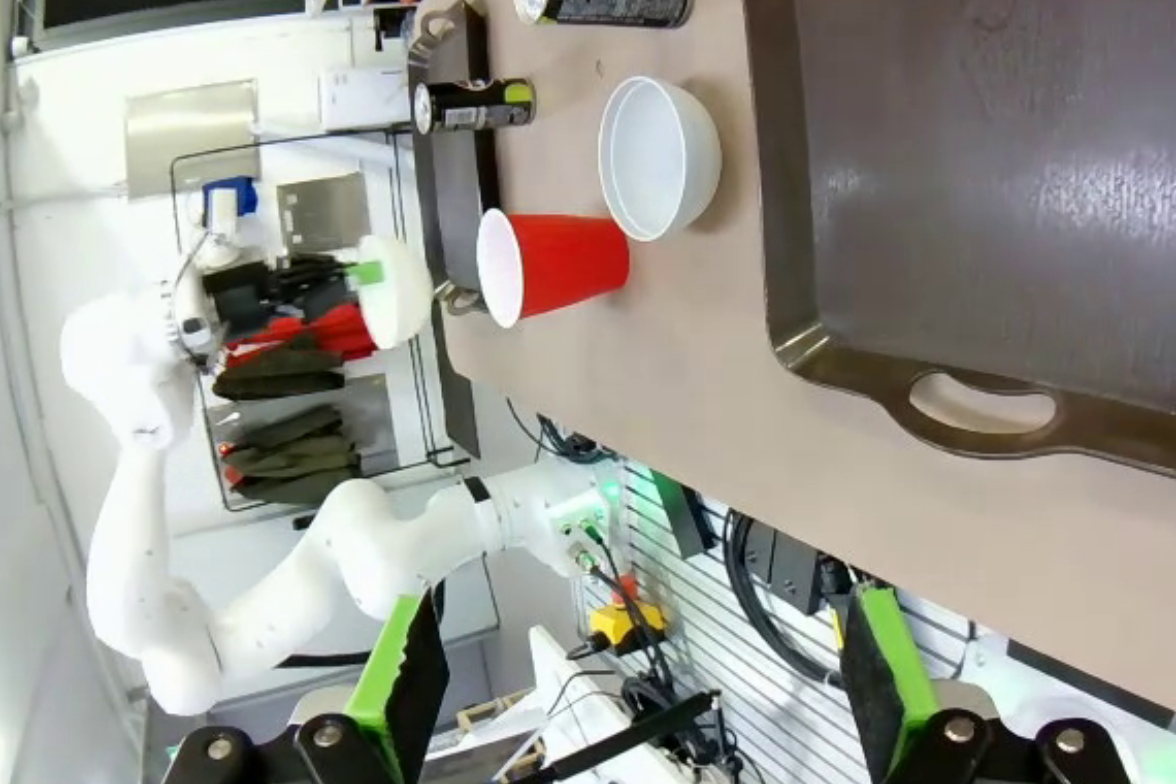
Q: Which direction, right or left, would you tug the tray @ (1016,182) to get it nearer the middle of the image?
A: Left
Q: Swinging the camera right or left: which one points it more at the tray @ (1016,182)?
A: Right
